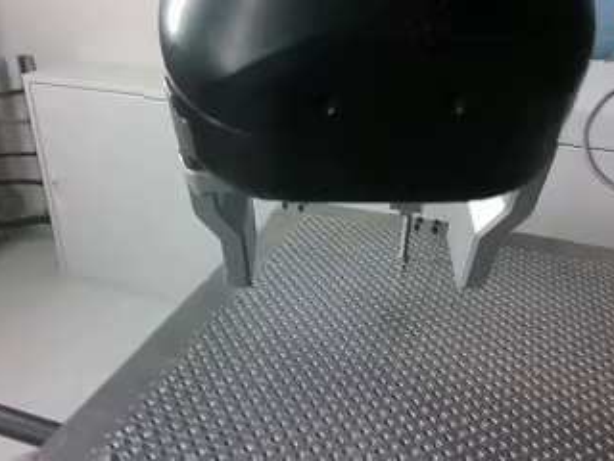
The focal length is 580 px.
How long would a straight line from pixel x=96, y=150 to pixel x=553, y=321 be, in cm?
Roughly 153.4 centimetres in a straight line.
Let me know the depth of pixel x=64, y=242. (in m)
Approximately 2.127 metres.
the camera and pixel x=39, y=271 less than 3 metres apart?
Yep
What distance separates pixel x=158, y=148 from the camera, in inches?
Maybe 69.8 inches.
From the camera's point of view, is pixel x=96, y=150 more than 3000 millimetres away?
Nope
